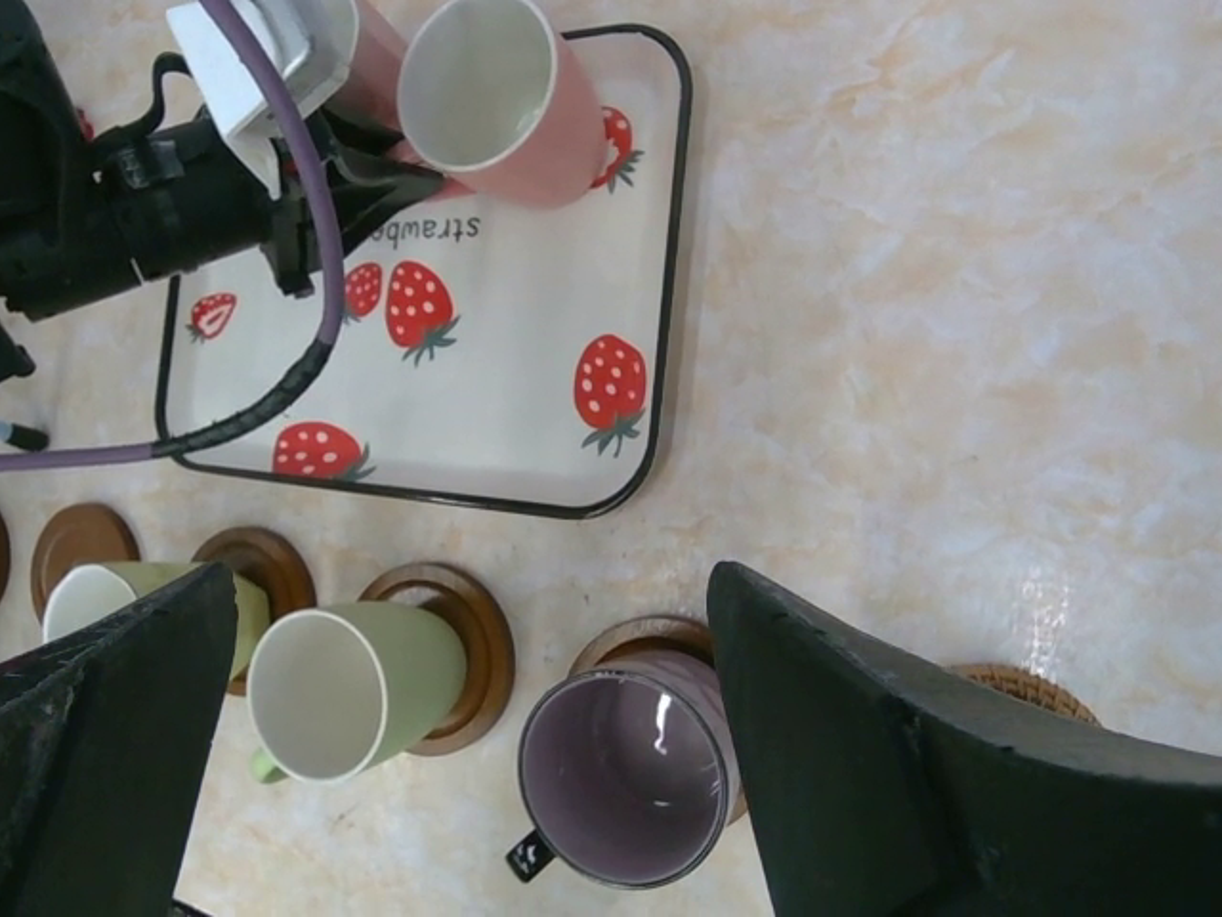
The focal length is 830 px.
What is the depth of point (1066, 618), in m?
0.354
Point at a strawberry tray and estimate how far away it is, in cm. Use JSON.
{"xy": [484, 396], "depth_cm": 48.0}
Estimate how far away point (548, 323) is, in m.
0.465
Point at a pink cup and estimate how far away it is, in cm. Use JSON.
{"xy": [495, 90], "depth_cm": 40.2}
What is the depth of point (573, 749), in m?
0.389
